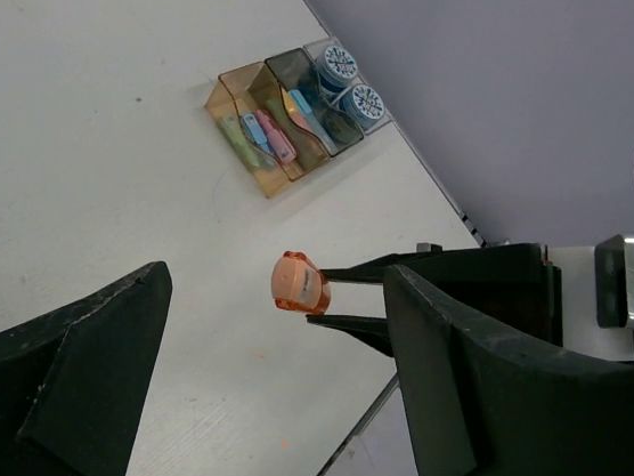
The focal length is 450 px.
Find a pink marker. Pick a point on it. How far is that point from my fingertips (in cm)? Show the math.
Where the fingertips would meet: at (275, 273), depth: about 14.9 cm
Pink marker: at (283, 147), depth: about 61.1 cm
Forward = object depth - fingertip depth = 61.1 - 14.9 = 46.2 cm
Right of the fingertips: about -0.6 cm
Down from the fingertips: about -12.0 cm
Total distance = sqrt(forward^2 + right^2 + down^2) = sqrt(46.2^2 + (-0.6)^2 + (-12.0)^2) = 47.7 cm
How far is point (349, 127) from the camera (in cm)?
65.7
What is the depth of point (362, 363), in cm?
57.8
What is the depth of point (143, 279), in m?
0.125
